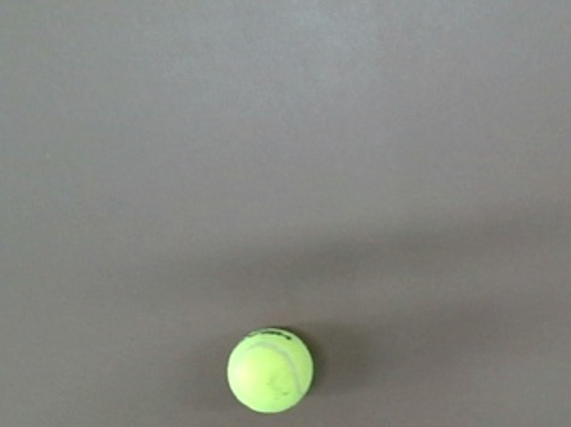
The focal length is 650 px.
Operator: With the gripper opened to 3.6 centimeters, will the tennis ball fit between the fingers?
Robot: No.
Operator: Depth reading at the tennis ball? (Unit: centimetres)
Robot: Approximately 47.8 centimeters.
